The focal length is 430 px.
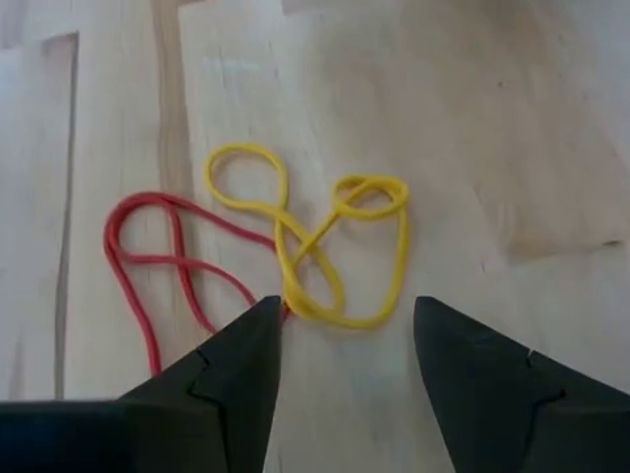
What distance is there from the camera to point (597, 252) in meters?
0.119

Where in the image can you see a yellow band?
(340,250)

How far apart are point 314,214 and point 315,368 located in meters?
0.046

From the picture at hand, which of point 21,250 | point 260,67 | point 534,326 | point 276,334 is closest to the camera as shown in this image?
point 276,334

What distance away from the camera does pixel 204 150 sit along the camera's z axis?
147mm

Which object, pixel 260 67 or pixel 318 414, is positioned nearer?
pixel 318 414

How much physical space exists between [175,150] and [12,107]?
0.076 m

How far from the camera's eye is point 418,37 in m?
0.159

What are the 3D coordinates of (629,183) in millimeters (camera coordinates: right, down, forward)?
(94, -16, 127)

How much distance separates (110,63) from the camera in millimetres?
170

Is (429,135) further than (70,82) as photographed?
No

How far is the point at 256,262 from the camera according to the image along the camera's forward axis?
0.128 metres

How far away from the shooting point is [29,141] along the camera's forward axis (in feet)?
0.517

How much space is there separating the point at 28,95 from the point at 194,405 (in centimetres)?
16.9

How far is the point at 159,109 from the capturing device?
0.516ft

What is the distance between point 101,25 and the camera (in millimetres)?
180

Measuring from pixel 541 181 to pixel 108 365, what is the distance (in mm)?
139

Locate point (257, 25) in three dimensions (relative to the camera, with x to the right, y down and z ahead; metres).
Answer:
(-0.023, -0.085, 0.170)
